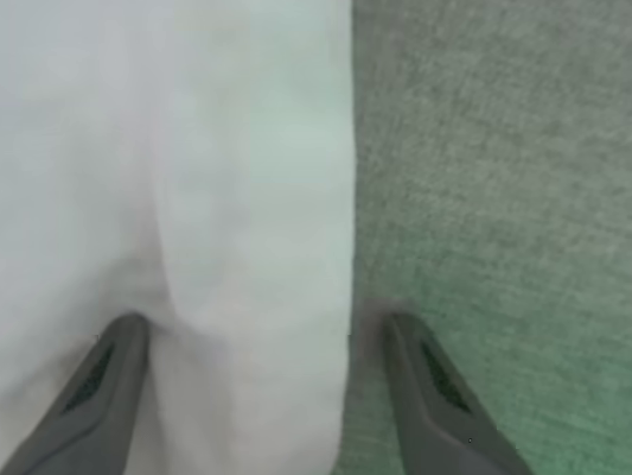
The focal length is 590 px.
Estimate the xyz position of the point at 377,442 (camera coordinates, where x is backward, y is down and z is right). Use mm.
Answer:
(-93, 32, 9)

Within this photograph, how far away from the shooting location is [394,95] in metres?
0.090

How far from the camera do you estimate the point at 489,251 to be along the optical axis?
0.299 feet

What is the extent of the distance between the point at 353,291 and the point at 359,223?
10 mm

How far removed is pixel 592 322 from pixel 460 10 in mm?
50

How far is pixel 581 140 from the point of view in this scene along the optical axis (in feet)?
0.299

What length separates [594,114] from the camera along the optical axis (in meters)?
0.091

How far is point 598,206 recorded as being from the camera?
0.300 ft

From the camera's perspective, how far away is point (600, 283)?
0.092m

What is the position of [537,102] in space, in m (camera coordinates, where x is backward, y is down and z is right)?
(-0.091, -0.020, 0.032)

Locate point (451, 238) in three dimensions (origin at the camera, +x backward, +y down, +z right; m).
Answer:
(-0.091, 0.000, 0.020)

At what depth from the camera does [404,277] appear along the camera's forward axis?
9.1 centimetres

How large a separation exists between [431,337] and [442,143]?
29 mm

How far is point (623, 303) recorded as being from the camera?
92 mm

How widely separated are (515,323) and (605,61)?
0.134ft

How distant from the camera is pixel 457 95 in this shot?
0.296 feet

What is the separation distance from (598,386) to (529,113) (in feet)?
0.137
